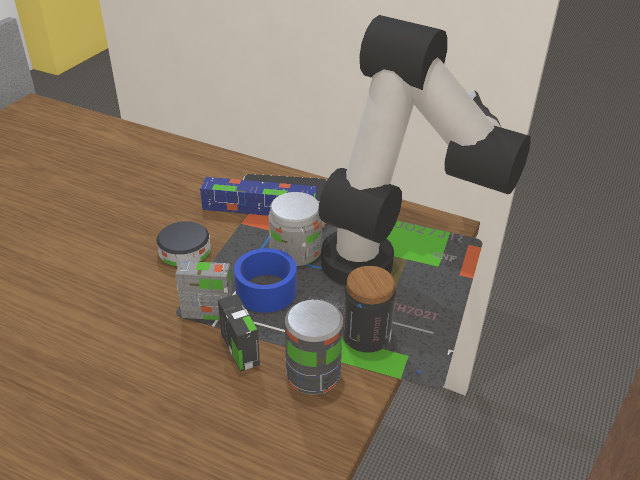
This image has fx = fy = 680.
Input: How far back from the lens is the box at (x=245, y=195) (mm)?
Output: 1194 mm.
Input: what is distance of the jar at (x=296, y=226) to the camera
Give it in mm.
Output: 1056 mm from the camera.
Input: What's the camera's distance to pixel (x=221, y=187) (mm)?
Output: About 1201 mm from the camera.
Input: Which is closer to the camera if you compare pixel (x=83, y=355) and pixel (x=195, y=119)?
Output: Pixel (x=83, y=355) is nearer.
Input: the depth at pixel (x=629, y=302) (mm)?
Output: I'd estimate 2224 mm.
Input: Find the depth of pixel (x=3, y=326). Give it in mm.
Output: 996 mm, roughly.
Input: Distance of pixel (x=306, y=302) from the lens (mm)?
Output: Somewhere near 887 mm.
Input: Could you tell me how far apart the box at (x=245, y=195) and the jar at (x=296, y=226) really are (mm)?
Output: They're about 176 mm apart.
